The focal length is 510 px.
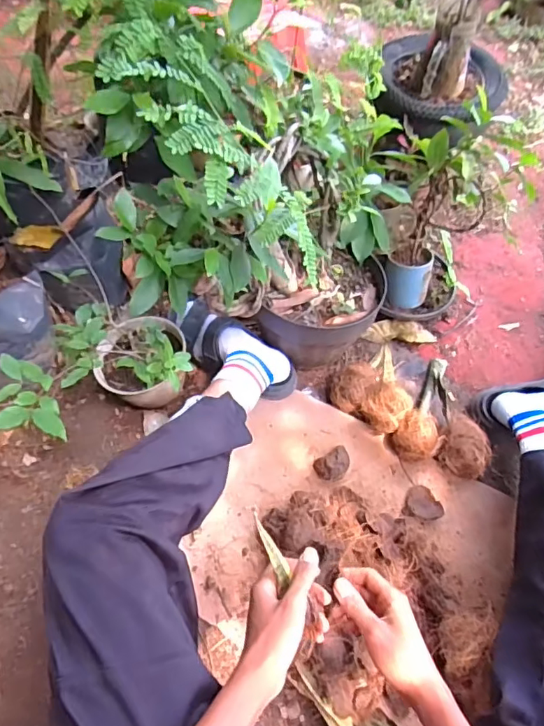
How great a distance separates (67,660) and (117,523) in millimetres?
115

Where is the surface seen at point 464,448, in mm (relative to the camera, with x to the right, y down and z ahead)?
(310, 138, 823)

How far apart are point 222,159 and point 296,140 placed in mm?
323

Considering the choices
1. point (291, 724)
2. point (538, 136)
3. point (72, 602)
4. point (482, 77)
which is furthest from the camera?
point (538, 136)

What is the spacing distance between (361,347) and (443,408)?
189 mm

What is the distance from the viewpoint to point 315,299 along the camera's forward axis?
869 millimetres

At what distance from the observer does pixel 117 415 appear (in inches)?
34.51

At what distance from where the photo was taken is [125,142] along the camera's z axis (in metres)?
0.507

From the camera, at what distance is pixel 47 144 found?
0.860 meters

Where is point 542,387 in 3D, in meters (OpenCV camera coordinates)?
(0.470, 0.043, 0.888)

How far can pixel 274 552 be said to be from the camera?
53.4 cm

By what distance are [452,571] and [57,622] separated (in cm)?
58.3

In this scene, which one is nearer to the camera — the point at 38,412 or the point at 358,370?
the point at 38,412

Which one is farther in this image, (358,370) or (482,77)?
(482,77)

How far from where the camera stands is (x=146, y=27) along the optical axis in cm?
41.6

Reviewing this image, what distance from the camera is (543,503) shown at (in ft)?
2.358

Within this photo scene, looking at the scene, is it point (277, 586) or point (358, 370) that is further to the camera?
point (358, 370)

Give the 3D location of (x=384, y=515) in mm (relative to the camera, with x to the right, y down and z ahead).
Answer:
(178, 241, 807)

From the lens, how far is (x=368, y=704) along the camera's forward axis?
69.1cm

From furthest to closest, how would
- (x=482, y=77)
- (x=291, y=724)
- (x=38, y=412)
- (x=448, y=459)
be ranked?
1. (x=482, y=77)
2. (x=448, y=459)
3. (x=291, y=724)
4. (x=38, y=412)

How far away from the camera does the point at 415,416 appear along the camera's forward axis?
84.0 cm

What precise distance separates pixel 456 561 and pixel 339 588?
13.21 inches

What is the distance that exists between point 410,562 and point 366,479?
5.73 inches
